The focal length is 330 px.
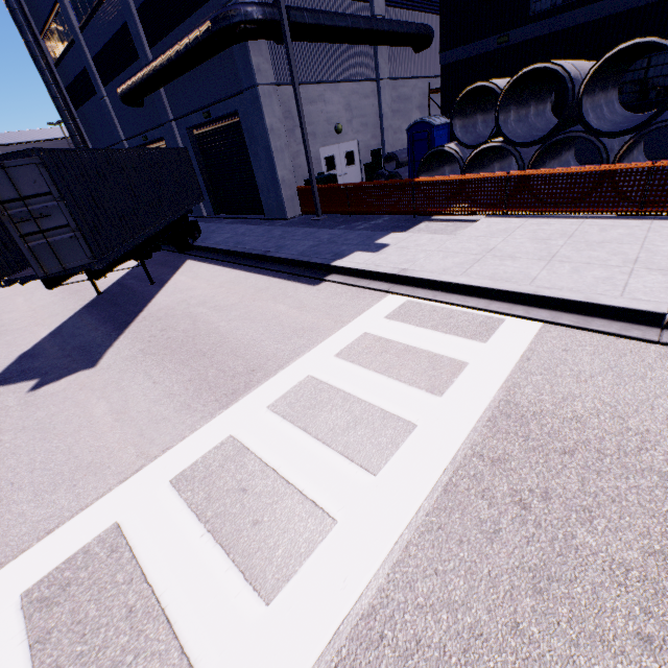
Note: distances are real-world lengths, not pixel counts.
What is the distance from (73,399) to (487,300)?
7363 mm

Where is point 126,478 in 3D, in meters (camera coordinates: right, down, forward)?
(-2.44, 1.71, 3.94)

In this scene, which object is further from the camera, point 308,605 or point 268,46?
point 268,46

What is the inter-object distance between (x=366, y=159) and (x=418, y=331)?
16073 mm

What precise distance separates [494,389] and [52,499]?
5405mm

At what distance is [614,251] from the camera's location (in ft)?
21.2

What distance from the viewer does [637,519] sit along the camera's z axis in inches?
106

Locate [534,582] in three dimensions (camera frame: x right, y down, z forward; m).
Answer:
(1.47, 1.83, 2.45)

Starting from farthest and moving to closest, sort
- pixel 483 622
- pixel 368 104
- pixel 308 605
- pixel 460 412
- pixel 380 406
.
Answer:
pixel 368 104
pixel 380 406
pixel 460 412
pixel 308 605
pixel 483 622

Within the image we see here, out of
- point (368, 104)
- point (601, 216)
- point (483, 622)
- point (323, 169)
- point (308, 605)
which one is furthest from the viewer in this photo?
point (368, 104)

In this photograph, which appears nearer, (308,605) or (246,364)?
(308,605)

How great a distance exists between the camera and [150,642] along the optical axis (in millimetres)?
2527

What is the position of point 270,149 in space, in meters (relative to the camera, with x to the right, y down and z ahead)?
(-2.64, -7.70, 13.95)

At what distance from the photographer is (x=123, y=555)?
3.14 metres

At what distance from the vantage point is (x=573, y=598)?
2.34 m

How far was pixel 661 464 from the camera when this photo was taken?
3037 mm

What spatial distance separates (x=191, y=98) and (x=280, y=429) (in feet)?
60.7

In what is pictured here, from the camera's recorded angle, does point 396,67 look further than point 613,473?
Yes

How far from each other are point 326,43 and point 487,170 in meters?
9.33

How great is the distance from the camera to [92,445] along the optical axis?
14.9ft

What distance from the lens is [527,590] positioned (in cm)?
242

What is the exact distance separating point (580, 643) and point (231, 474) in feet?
10.5

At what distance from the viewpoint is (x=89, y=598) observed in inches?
113
